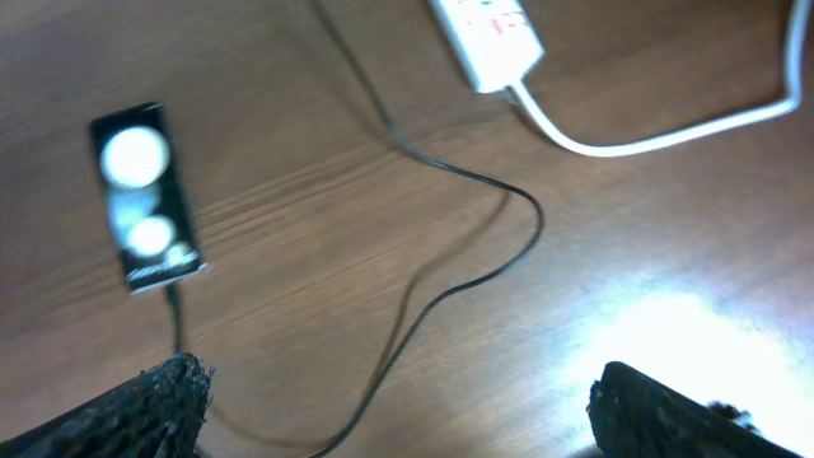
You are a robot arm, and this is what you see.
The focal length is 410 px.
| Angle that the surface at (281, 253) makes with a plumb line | 90° |
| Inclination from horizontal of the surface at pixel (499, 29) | 2° |
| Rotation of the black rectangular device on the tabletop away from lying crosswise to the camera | 71° |
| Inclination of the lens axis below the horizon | 83° |
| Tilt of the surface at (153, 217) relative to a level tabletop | 1° |
